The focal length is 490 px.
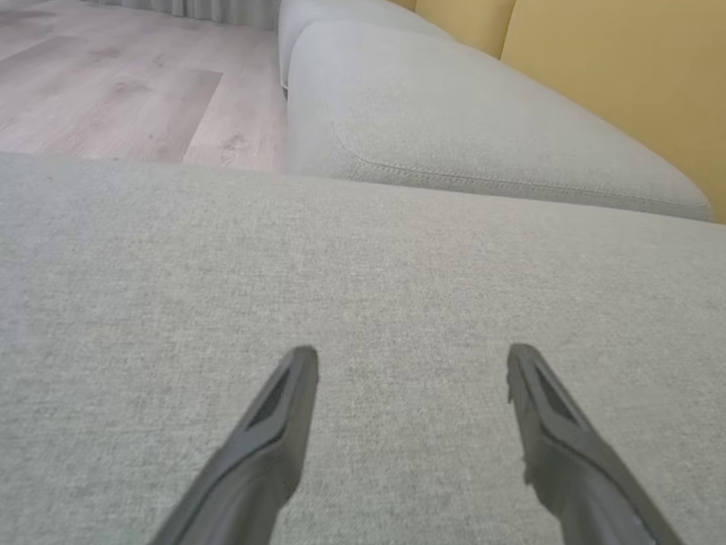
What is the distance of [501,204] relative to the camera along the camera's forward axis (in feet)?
1.192

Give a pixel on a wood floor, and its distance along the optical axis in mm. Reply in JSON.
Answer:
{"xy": [23, 91], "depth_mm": 1567}

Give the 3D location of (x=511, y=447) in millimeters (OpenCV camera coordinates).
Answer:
(50, 59, 155)

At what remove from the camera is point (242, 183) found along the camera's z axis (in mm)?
325

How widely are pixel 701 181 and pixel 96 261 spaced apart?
817 mm

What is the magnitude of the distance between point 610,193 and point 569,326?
17.22 inches

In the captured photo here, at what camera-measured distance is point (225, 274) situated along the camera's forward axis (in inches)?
8.65

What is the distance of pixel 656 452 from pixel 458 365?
3.09 inches

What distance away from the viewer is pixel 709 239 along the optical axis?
14.46 inches

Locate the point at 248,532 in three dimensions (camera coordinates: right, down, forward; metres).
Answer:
(-0.016, 0.037, 0.067)

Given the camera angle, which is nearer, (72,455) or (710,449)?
(72,455)

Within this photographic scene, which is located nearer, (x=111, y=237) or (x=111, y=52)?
(x=111, y=237)

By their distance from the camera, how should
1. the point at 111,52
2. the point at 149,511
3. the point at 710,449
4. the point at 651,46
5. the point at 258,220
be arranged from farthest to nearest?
the point at 111,52 > the point at 651,46 > the point at 258,220 > the point at 710,449 > the point at 149,511

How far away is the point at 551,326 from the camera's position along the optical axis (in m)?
0.214

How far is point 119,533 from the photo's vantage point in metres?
0.120

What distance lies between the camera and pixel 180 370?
0.168 meters

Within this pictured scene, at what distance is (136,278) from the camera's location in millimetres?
209

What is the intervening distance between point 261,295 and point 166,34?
9.433 ft
